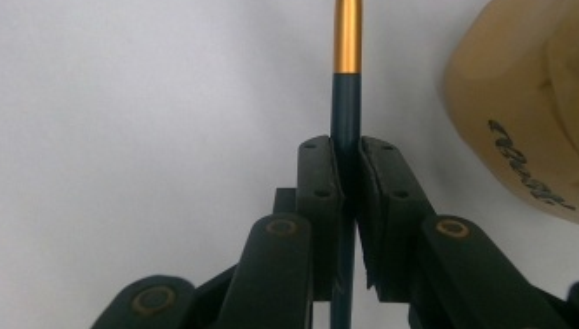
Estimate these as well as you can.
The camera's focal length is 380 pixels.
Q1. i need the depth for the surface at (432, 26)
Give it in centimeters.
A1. Approximately 14.0 cm.

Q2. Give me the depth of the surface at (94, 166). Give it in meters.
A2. Approximately 0.147 m.

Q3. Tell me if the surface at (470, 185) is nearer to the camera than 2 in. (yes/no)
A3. No.

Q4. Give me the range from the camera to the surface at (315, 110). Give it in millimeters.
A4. Approximately 143 mm.

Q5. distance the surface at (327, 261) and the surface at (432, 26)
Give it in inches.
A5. Approximately 4.2 in.

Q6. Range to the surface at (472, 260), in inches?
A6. Approximately 2.4 in.

